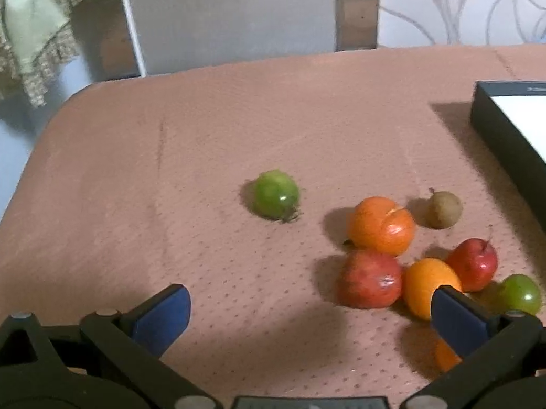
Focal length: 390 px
Prompt: width of the green fruit seen at [276, 189]?
Response: around 3.0 cm

Prompt: width of the small red fruit seen at [372, 277]?
Response: around 3.4 cm

Prompt: What's the spatial distance between the small red fruit seen at [372, 277] and the orange fruit seen at [381, 225]?
Response: around 3.6 cm

